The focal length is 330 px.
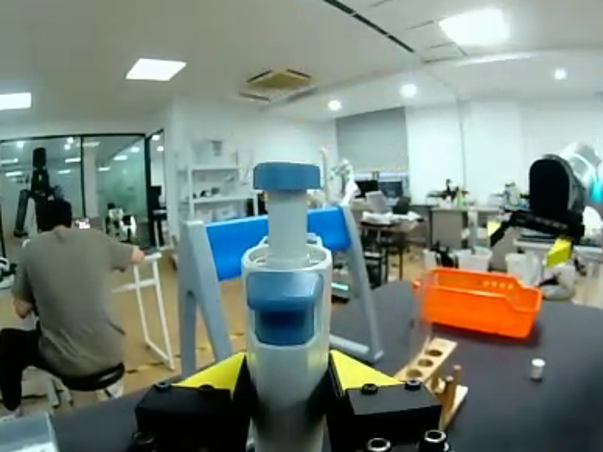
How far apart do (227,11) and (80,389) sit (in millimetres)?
2849

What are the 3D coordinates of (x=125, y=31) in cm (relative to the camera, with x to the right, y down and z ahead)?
(-157.7, -179.0, 231.0)

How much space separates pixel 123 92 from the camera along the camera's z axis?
12.672 feet

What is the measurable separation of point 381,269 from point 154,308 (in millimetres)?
2250

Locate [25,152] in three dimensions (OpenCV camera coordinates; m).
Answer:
(-4.572, -1.261, 3.983)

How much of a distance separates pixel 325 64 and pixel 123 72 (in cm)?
246.8

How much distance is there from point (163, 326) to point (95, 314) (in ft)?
2.383

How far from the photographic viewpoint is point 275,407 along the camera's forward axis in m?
0.083

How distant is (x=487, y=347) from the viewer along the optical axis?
0.528 meters

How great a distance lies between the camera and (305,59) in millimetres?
3567

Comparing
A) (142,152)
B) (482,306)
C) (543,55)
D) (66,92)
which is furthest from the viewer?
(142,152)

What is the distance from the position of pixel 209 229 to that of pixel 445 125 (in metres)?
5.643

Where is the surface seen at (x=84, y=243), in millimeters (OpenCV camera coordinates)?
(-909, 69, 1173)

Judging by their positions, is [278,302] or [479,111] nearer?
[278,302]

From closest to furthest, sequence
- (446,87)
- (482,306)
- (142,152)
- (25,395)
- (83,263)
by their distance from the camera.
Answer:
1. (482,306)
2. (83,263)
3. (25,395)
4. (446,87)
5. (142,152)

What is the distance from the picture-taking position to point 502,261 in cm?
344.1

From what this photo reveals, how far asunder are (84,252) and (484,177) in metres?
5.222

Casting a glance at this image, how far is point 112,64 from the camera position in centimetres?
291.6

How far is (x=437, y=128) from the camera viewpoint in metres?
5.201

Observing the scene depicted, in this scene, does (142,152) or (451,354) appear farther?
(142,152)

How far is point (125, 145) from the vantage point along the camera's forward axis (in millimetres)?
5237

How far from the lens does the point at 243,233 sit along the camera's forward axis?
0.400 m
